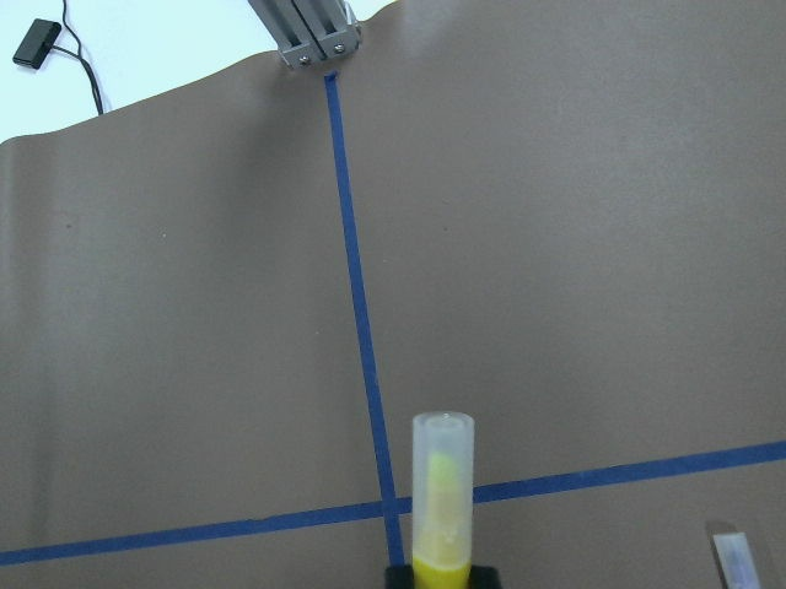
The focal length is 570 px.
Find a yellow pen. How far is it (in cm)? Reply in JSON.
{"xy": [443, 436], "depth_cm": 15.1}
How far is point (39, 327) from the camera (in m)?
0.513
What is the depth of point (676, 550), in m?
0.322
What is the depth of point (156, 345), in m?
0.470
